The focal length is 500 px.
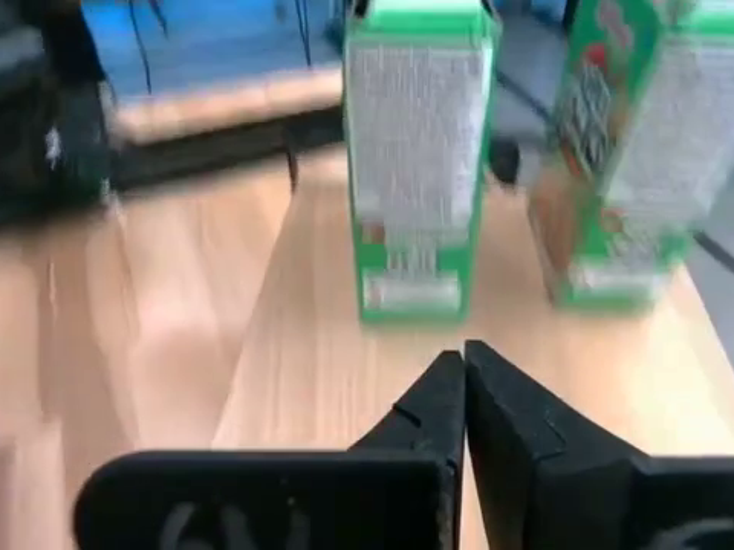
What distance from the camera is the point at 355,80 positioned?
122mm

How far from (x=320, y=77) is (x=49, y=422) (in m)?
0.48

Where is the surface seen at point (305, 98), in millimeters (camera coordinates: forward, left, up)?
(600, 72, 210)

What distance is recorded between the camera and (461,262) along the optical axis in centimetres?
17.3

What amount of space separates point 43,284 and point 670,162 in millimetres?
445

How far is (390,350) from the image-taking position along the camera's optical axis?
0.633ft

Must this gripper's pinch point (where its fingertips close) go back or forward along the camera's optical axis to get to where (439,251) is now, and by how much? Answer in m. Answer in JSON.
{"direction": "forward", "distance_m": 0.061}

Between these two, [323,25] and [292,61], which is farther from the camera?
[323,25]

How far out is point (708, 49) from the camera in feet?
0.39

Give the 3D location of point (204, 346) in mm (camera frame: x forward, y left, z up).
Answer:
(376, 118, -52)

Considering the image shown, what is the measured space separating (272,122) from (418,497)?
0.56 meters

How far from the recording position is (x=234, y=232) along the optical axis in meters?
0.46

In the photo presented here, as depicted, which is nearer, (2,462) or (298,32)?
(2,462)

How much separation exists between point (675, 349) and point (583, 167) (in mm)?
85

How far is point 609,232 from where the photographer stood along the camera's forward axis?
170 mm

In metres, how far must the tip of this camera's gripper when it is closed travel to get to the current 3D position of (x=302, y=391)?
0.09

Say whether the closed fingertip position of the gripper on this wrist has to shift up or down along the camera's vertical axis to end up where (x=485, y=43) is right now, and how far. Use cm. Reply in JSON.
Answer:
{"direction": "up", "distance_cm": 7.3}

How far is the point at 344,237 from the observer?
23.6 centimetres

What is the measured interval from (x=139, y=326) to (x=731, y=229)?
1893mm

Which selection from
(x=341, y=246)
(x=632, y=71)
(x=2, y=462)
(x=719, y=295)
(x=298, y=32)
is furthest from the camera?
(x=298, y=32)

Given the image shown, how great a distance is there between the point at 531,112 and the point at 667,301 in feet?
6.99

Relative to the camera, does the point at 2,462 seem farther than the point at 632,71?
Yes

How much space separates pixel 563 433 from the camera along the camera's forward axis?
0.06 meters

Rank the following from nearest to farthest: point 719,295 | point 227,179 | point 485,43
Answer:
point 485,43 → point 227,179 → point 719,295

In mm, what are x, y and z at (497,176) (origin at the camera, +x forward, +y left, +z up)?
(472, -128, 96)

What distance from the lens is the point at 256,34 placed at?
2.72m

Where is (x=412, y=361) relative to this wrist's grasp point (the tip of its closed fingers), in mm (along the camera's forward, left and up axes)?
(82, 5, -14)
